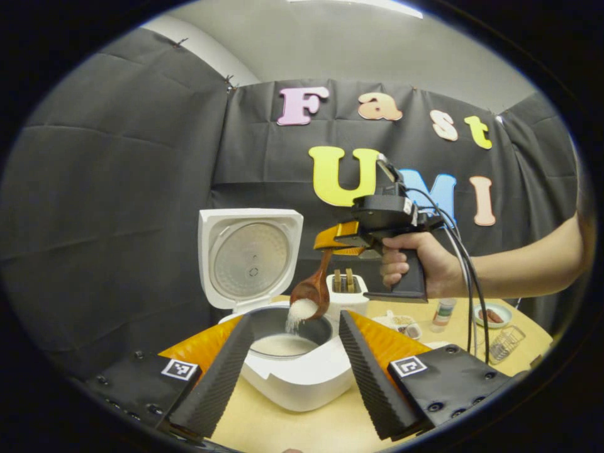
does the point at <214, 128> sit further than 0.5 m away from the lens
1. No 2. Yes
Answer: 2
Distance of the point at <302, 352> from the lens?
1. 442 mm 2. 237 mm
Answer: 1
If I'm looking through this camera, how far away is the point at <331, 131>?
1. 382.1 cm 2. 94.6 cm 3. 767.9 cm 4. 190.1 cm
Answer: 2
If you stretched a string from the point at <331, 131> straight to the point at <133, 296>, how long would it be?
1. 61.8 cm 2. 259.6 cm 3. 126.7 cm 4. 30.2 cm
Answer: 3
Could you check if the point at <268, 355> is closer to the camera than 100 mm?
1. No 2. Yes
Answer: 1
